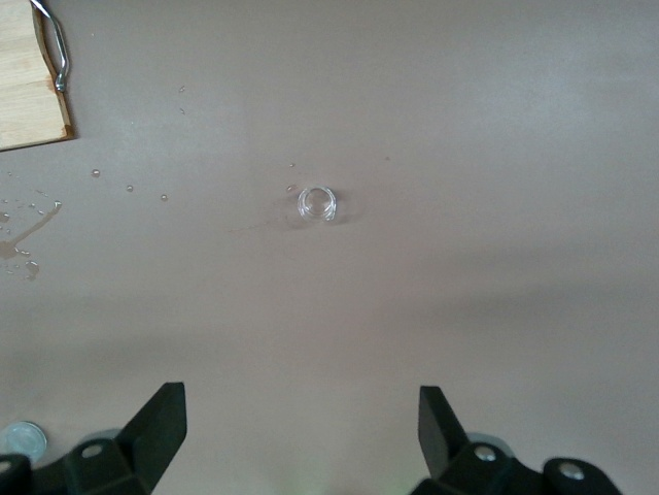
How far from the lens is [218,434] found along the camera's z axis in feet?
2.102

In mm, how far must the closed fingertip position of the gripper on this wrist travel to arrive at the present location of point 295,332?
450

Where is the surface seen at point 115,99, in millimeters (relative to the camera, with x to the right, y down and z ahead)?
(-299, -207, 546)

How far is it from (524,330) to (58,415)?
2.459 feet

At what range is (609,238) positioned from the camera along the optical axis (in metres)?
0.574

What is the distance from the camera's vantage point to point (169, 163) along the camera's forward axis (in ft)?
1.842

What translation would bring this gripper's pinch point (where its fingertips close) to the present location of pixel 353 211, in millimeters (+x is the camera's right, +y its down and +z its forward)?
(41, -113, 407)

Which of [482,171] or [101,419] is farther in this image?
[101,419]

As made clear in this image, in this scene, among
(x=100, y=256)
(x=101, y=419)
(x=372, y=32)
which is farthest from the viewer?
(x=101, y=419)

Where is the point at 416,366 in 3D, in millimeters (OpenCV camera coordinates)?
(130, 181, 614)

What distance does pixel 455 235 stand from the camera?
57.6cm

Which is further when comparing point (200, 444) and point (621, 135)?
point (200, 444)

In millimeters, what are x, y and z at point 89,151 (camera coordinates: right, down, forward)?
(-344, -139, 559)

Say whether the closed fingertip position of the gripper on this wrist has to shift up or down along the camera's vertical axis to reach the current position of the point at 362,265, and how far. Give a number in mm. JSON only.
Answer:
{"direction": "up", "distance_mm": 36}

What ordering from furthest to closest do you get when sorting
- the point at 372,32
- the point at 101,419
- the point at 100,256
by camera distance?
the point at 101,419, the point at 100,256, the point at 372,32

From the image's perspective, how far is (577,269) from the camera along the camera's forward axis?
0.583 m

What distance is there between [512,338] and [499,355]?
0.032 m

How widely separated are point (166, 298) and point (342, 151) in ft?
1.119

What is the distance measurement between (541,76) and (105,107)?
0.598 m

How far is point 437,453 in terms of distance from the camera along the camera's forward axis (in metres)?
0.127

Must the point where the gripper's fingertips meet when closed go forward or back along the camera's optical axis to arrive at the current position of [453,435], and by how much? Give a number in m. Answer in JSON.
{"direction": "back", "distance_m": 0.049}

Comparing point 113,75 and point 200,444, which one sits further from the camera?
point 200,444

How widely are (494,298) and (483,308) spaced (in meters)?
0.023

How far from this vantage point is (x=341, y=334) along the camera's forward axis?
23.87 inches

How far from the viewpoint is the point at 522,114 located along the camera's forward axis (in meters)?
0.544

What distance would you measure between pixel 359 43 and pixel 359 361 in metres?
0.455

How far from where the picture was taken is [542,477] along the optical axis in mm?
101
